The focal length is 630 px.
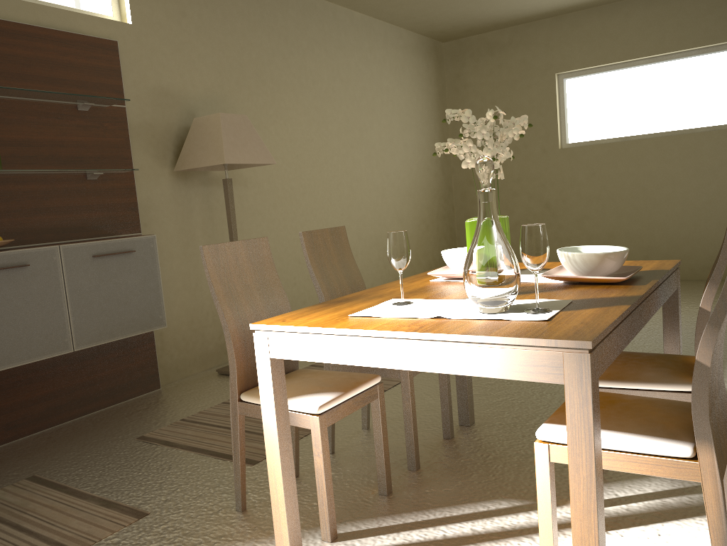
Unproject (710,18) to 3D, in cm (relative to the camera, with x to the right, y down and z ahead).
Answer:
(344, -253, 625)

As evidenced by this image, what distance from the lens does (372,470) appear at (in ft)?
8.70

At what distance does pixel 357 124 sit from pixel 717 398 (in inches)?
199

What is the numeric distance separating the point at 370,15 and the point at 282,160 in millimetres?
2149

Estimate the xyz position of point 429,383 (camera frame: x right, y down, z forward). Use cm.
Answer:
(40, 67, 382)

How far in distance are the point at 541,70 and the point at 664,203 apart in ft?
6.69

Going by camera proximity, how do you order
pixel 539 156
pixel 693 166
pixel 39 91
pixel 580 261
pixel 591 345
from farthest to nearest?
pixel 539 156
pixel 693 166
pixel 39 91
pixel 580 261
pixel 591 345

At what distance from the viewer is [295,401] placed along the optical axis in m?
2.14

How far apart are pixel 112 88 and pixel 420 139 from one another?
4.09m

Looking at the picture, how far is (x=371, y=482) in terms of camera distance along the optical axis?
2547 mm

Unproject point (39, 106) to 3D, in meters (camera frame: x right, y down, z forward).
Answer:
(-1.82, -0.93, 3.54)

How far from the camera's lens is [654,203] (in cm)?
677

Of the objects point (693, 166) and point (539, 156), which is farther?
point (539, 156)

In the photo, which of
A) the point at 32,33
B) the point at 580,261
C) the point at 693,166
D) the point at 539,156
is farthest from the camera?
the point at 539,156

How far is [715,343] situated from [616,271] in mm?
796

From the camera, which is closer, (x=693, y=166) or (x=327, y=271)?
(x=327, y=271)

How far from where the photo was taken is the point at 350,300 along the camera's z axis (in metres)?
2.19

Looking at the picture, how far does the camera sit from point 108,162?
12.8 ft

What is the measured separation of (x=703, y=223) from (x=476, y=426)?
4.75 metres

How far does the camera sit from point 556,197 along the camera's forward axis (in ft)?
24.1

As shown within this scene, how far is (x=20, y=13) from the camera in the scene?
350cm

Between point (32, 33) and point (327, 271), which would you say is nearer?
point (327, 271)

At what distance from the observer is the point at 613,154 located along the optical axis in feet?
22.7
